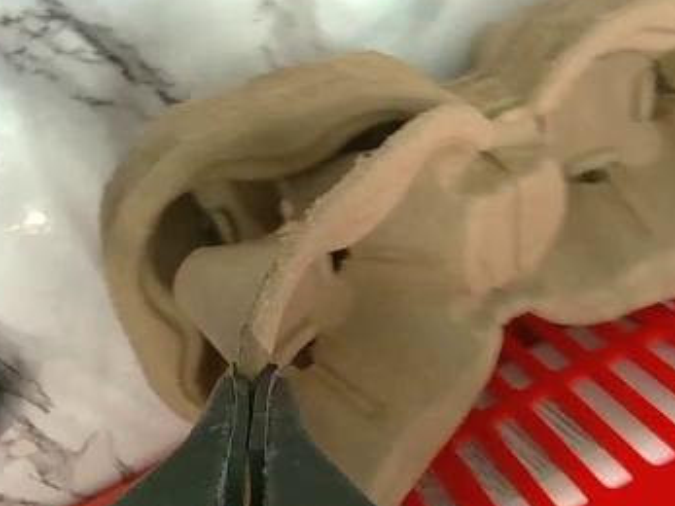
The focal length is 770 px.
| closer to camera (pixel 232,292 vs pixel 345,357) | Pixel 232,292. |
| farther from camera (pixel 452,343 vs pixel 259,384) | Pixel 452,343. |
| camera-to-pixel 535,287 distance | 241 millimetres. |
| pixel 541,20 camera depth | 221 millimetres. |
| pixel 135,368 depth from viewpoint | 282 millimetres. |
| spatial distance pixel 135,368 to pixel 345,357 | 107 millimetres. |
